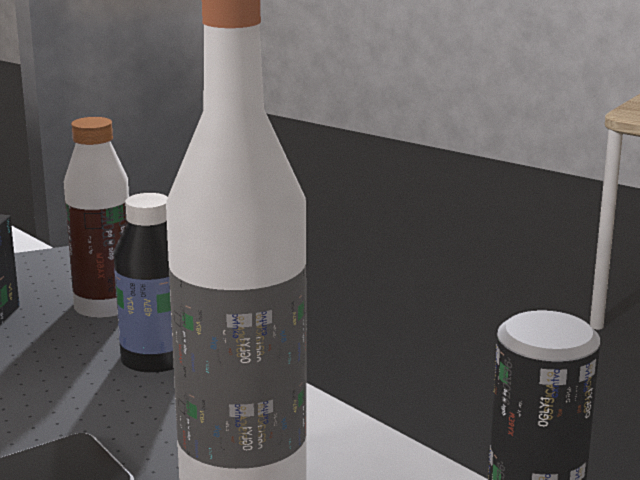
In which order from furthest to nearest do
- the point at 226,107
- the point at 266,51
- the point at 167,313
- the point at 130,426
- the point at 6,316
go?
the point at 266,51
the point at 6,316
the point at 167,313
the point at 130,426
the point at 226,107

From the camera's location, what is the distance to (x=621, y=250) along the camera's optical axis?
293.8 centimetres

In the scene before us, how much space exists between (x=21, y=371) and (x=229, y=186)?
0.320 m

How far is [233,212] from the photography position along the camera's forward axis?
624mm

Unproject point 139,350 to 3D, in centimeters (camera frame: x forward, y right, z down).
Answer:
(86.1, -12.8, 7.9)

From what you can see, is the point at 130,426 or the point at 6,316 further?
the point at 6,316

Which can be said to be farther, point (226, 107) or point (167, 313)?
point (167, 313)

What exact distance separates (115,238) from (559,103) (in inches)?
104.17

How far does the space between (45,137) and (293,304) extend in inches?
78.97

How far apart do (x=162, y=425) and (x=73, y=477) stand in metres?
0.087

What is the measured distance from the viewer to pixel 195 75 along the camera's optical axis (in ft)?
9.168

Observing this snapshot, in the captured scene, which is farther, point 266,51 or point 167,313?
point 266,51

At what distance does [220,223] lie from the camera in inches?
24.59

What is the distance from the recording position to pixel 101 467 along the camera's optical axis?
2.419 feet

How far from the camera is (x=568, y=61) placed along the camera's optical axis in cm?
335.8

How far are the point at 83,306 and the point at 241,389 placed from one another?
325 millimetres

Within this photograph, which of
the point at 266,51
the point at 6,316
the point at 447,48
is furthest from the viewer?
the point at 266,51

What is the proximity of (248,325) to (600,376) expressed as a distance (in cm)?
181.2

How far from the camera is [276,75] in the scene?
155.80 inches

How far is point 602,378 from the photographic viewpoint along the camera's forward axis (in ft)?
7.679

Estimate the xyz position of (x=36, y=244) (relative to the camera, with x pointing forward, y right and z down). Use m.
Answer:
(1.090, -0.255, 0.004)

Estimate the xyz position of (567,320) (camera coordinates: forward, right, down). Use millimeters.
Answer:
(642, 131, 43)

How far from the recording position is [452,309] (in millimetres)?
2627
